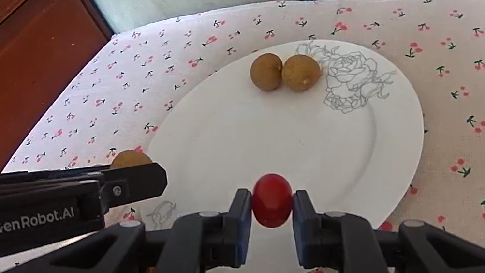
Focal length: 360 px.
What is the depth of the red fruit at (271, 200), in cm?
14.7
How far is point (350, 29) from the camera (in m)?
0.313
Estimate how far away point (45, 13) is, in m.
0.428
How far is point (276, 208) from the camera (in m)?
0.135
